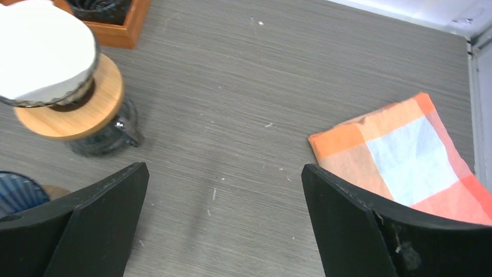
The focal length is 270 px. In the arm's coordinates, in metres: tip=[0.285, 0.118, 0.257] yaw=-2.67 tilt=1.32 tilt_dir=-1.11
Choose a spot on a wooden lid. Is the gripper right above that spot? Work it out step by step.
Wooden lid: pixel (60, 125)
Spot straight below the gripper: (216, 226)
Gap right in the image ≈ -0.174 m
Gap up in the image ≈ 0.091 m
Image right, in the arm's axes = (cos(yaw), sin(yaw)) = (cos(-2.67), sin(-2.67)) = (-0.891, -0.454)
Image up, in the arm's axes = (-sin(yaw), cos(yaw)) = (0.454, -0.891)
Move = gap right × image right + gap up × image up = -0.174 × (-0.891, -0.454) + 0.091 × (0.454, -0.891) = (0.196, -0.002) m
New position = tip + move = (0.285, 0.118) + (0.196, -0.002) = (0.481, 0.116) m
Distance to move = √(0.196² + (-0.002)²) = 0.196 m
Lined up (within 0.02 m)? 0.196 ≥ 0.02, so no
